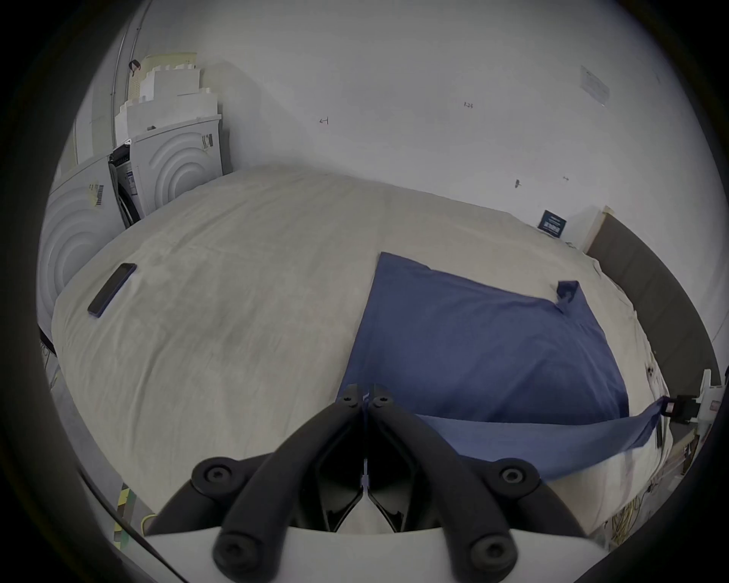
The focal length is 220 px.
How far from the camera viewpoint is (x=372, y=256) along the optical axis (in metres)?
0.419

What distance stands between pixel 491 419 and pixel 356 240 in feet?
1.342

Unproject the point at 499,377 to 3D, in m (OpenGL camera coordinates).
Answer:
(0.194, -0.124, -0.256)

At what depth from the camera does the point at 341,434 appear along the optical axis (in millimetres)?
71

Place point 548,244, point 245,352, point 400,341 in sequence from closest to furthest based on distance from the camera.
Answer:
point 245,352
point 400,341
point 548,244

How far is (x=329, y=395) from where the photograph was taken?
0.731 ft

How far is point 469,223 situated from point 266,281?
2.119 ft

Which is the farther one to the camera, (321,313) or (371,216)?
(371,216)

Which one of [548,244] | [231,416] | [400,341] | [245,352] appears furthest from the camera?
[548,244]

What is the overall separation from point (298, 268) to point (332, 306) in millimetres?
105

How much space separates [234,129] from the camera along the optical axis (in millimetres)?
864

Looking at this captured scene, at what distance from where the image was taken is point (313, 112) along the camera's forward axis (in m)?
0.788

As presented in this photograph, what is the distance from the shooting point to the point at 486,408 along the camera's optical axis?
0.732 feet

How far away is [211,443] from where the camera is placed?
15.4cm

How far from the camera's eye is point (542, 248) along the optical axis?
0.634m

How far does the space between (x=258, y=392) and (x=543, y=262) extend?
0.812 meters

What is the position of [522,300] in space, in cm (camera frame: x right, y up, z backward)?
(34.1, -1.7, -38.6)

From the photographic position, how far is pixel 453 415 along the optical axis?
217 millimetres

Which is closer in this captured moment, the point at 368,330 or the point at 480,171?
the point at 368,330

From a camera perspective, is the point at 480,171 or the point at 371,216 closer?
the point at 371,216

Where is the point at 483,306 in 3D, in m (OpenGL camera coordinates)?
(0.218, -0.025, -0.357)

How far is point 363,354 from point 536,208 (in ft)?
3.881

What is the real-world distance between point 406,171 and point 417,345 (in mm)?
914
